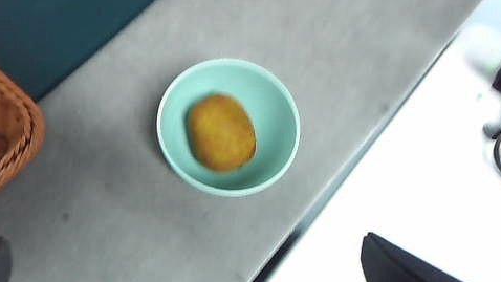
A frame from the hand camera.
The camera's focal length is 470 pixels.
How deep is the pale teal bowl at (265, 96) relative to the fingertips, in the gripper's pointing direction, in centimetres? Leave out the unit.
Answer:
30.8
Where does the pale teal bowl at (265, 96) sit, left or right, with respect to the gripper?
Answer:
right
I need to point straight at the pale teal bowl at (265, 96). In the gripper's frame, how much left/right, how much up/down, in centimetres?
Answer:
6.9 right, 4.8 down
